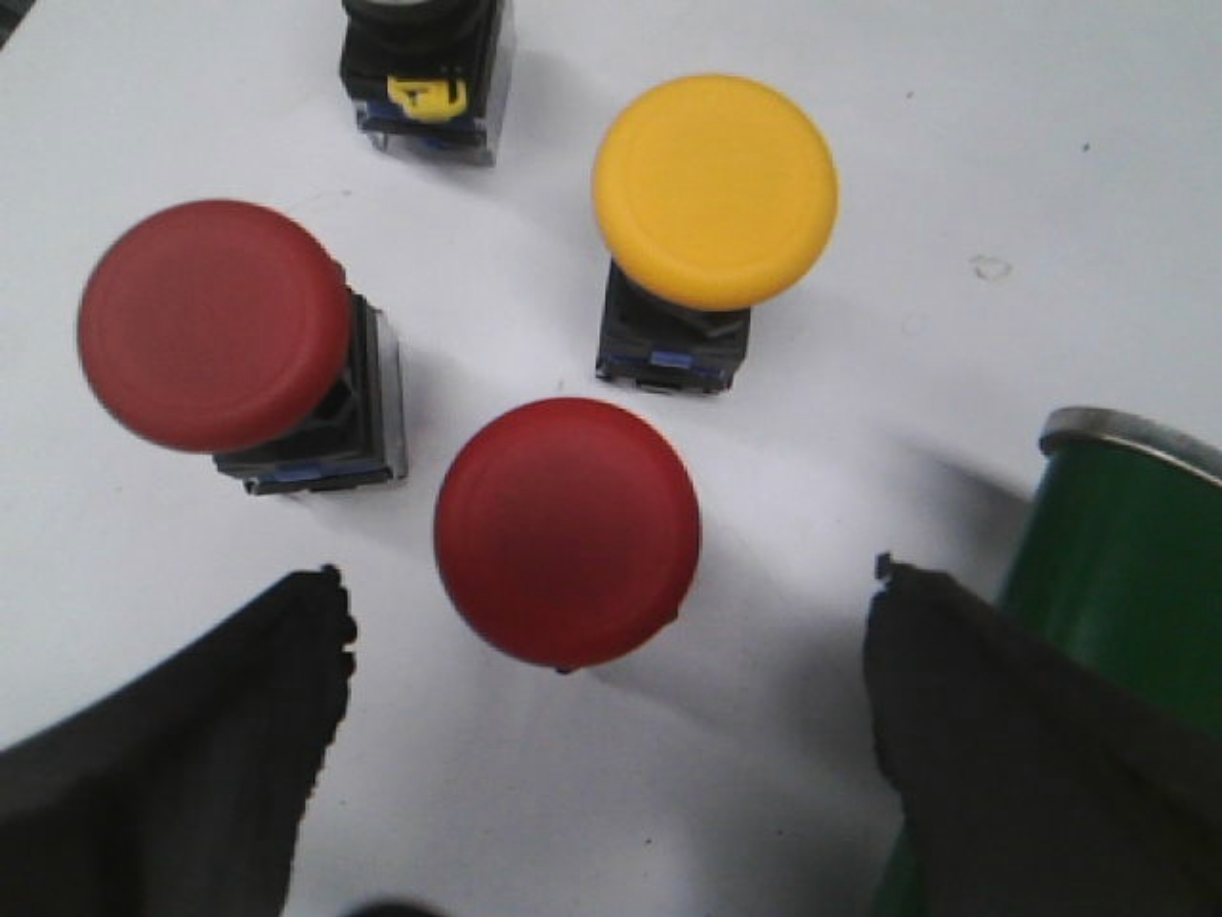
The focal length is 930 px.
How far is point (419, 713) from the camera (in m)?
0.198
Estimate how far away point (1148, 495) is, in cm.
14.1
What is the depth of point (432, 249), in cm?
21.8
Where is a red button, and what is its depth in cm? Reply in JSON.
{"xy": [566, 530], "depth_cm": 13.3}
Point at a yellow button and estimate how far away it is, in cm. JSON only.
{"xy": [715, 172], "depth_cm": 14.4}
